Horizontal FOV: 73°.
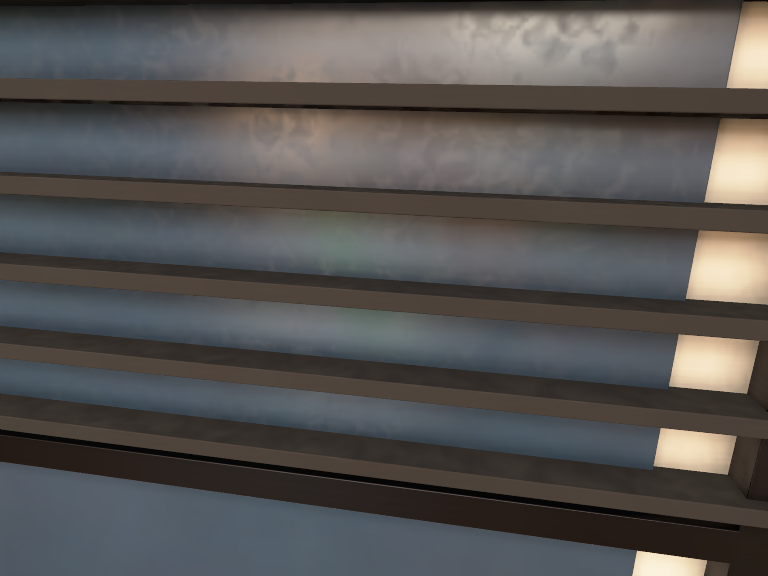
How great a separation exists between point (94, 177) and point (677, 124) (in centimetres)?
71.4

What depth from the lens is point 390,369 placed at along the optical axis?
68.7 centimetres

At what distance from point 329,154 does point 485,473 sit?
0.452 m

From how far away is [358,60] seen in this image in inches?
24.19

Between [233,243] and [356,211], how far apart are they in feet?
0.658

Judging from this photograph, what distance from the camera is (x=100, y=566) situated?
35.21 inches

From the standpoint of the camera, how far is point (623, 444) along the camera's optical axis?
683mm

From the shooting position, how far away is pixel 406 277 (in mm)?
673

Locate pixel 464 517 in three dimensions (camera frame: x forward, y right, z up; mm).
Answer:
(705, 109, -312)

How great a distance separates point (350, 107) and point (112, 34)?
0.330m

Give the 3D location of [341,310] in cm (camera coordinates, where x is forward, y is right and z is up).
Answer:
(70.0, -5.7, -3.0)

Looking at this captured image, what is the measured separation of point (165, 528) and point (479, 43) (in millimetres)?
858

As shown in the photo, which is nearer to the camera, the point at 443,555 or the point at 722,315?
the point at 722,315

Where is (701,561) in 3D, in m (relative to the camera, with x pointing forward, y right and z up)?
(0.719, 0.440, -0.379)

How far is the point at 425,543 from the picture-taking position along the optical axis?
0.774 m

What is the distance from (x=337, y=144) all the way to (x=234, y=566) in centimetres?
68.9

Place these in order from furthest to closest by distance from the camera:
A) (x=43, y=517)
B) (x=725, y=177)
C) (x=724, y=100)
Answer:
(x=43, y=517)
(x=725, y=177)
(x=724, y=100)

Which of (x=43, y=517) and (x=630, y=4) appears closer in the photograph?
(x=630, y=4)

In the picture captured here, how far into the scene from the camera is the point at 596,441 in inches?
27.09

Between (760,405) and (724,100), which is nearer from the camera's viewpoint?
(724,100)

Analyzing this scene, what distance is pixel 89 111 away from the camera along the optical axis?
68.5 centimetres

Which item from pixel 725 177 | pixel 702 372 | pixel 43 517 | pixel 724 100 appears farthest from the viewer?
pixel 43 517

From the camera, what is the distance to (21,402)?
806mm
